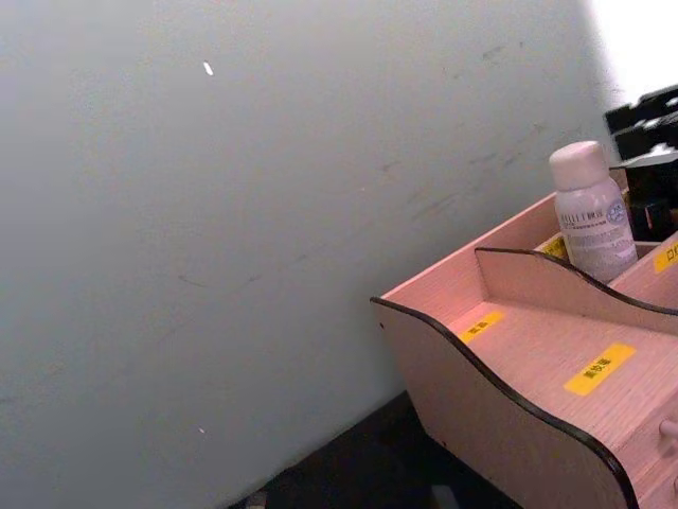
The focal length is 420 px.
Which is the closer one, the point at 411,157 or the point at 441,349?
the point at 441,349

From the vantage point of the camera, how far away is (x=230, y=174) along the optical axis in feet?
1.162

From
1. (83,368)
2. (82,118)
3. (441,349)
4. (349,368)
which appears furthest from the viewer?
(349,368)

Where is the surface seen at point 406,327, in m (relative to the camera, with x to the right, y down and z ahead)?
(0.048, 0.058, 0.309)

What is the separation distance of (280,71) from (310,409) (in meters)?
0.331

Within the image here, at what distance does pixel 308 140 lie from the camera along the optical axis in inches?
14.49

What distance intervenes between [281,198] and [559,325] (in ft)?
0.817

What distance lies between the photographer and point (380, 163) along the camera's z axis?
0.396 metres

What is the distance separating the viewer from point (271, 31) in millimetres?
336

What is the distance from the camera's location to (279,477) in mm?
426

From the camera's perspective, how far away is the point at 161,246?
351 millimetres

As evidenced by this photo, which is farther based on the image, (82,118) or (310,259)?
(310,259)

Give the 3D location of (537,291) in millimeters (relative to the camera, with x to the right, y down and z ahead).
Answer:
(159, 35, 335)

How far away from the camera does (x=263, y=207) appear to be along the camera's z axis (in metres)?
0.370

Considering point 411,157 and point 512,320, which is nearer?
point 512,320

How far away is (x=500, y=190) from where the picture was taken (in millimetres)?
448

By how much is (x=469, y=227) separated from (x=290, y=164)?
0.205 m

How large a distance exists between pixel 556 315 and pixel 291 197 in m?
0.239

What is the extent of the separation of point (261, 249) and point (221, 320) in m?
0.076

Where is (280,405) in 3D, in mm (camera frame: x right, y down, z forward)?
(-62, 161, 426)

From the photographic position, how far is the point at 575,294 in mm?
302

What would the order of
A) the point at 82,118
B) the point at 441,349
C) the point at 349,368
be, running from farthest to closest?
the point at 349,368, the point at 82,118, the point at 441,349

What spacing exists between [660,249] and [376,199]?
231 mm
